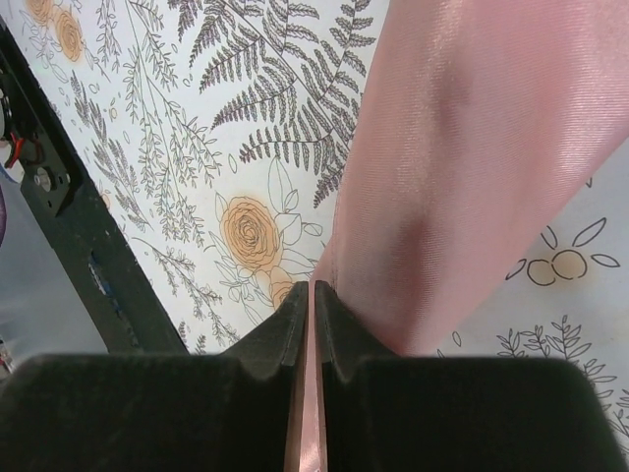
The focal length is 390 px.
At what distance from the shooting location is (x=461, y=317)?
4.83 inches

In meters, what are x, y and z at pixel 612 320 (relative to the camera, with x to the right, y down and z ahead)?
(0.089, 0.024, 0.114)

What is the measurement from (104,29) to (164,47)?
0.053 metres

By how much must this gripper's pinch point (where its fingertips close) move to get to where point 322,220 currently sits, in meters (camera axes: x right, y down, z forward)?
(0.005, -0.027, 0.016)

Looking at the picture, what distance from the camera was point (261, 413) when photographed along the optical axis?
0.158 ft

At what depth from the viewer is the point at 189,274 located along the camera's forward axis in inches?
9.29

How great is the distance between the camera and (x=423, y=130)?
0.097m

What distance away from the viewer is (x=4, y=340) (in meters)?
0.589

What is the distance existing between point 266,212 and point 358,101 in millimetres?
69

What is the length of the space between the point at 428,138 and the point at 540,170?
30mm

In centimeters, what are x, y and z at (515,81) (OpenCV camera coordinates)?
(4.7, -3.7, 8.9)

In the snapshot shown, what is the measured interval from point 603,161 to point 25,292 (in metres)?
0.553

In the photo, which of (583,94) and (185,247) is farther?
(185,247)

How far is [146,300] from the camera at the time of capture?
10.98 inches

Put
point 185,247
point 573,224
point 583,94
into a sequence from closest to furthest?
point 583,94 < point 573,224 < point 185,247

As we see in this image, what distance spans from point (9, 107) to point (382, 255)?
322mm

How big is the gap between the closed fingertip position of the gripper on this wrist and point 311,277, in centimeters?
2.9

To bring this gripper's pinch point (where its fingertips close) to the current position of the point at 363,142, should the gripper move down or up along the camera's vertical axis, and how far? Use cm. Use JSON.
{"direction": "up", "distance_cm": 4.7}

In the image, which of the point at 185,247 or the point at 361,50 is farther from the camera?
the point at 185,247

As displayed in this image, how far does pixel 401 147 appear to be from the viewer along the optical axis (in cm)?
10.1

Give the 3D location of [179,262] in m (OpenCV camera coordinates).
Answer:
(-0.084, 0.013, 0.238)

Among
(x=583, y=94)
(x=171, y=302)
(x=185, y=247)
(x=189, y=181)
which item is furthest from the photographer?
(x=171, y=302)

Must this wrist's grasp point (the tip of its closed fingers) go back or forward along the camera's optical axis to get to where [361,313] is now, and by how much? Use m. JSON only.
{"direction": "back", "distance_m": 0.028}

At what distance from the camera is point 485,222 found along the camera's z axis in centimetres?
10.4

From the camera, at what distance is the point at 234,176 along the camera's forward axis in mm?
188

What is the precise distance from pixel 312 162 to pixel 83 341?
1.145ft

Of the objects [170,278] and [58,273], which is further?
[58,273]
